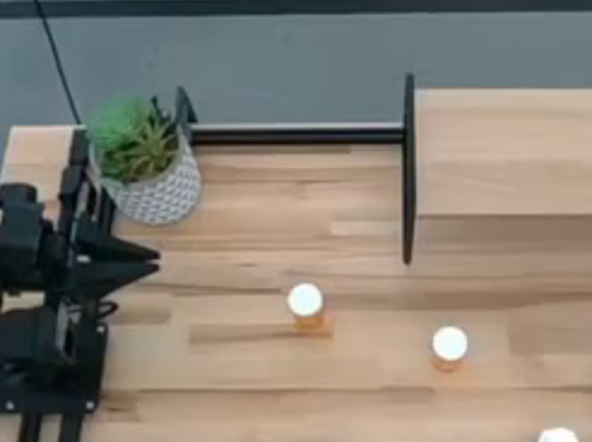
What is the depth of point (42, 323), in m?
0.656
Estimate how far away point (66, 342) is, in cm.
70.6
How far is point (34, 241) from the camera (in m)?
0.640
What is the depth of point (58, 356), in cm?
67.1
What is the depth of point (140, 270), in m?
0.705
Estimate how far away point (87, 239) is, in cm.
69.9
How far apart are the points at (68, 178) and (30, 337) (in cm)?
15.5
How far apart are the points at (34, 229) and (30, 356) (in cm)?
31.3
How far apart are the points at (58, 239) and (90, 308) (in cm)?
7.2
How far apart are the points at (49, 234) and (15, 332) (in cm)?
26.8
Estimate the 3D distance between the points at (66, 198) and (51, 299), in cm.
9.8
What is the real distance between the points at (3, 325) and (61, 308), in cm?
26.0
